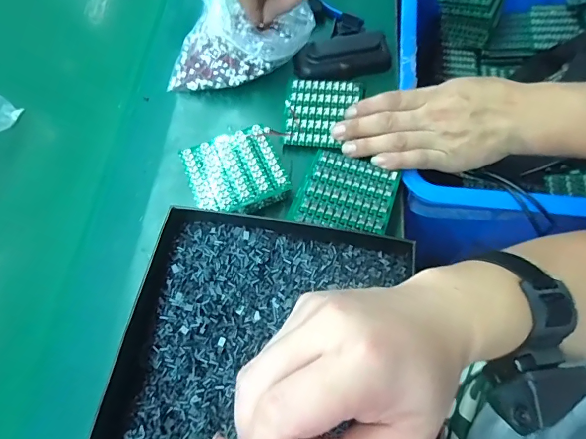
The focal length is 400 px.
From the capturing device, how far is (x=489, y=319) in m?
0.21

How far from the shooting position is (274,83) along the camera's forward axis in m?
0.47

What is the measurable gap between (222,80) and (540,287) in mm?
365

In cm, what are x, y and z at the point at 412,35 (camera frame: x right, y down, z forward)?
(13.9, -21.4, 46.4)

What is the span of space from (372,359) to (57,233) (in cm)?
91.1

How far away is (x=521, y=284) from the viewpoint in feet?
0.78

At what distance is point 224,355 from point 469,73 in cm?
71.0

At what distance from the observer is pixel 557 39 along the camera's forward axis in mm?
708

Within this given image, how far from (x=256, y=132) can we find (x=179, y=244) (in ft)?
0.50

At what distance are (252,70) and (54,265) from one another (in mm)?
672

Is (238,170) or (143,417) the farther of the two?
(238,170)

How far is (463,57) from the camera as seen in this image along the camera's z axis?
754 millimetres

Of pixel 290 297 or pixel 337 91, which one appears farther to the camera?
pixel 337 91

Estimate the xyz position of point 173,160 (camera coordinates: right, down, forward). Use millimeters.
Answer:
(-125, -62, 419)

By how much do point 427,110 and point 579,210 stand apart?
164mm

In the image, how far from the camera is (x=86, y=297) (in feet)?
2.82

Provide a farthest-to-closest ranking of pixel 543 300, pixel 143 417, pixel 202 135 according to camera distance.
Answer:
pixel 202 135 → pixel 143 417 → pixel 543 300

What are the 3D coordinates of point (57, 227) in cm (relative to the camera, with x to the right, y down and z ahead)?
(-52.6, 1.8, 89.1)

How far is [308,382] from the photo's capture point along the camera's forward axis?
16.1cm

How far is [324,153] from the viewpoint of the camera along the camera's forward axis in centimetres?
38.8

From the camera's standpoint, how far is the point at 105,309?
2.878 feet

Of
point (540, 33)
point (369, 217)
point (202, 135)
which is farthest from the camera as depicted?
point (540, 33)

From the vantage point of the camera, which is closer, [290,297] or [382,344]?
[382,344]
